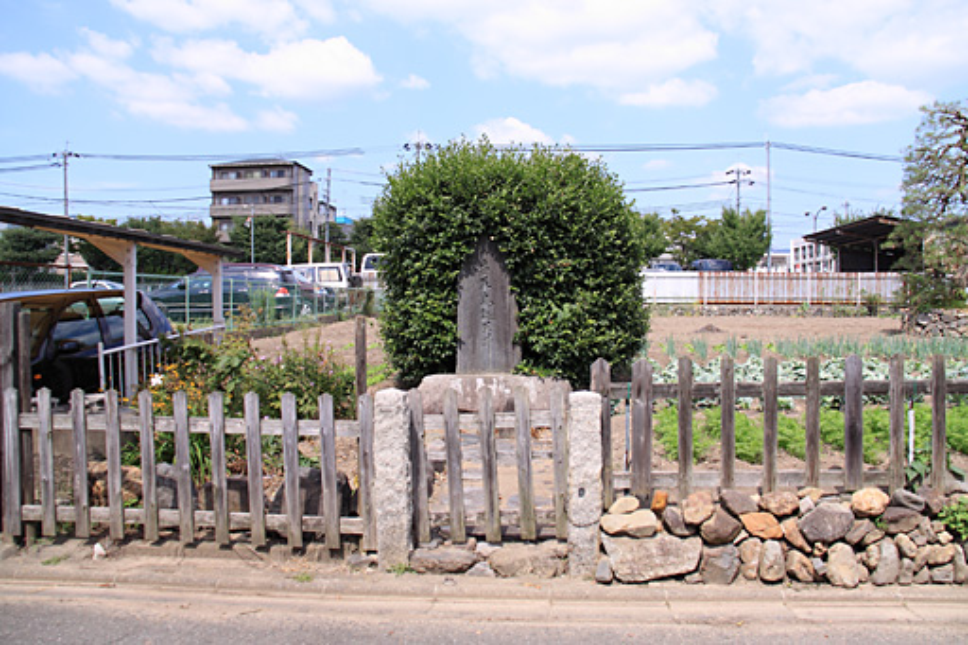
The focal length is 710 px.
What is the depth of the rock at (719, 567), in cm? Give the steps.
Endpoints: (700, 564), (740, 564)
True span ≈ 25.3 cm
Apparent span = 740 − 700 = 40 px
Depth = focal length × true span ÷ apparent span = 710 × 25.3 ÷ 40 = 449.1 cm
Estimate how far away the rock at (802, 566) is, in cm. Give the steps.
Endpoints: (799, 551), (799, 581)
True span ≈ 19.4 cm
Apparent span = 581 − 551 = 30 px
Depth = focal length × true span ÷ apparent span = 710 × 19.4 ÷ 30 = 459.1 cm
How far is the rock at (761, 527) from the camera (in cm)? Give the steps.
Endpoints: (743, 525), (781, 525)
True span ≈ 24.4 cm
Apparent span = 781 − 743 = 38 px
Depth = focal length × true span ÷ apparent span = 710 × 24.4 ÷ 38 = 455.9 cm
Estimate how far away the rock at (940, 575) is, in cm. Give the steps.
Endpoints: (929, 573), (954, 573)
True span ≈ 15.9 cm
Apparent span = 954 − 929 = 25 px
Depth = focal length × true span ÷ apparent span = 710 × 15.9 ÷ 25 = 451.6 cm
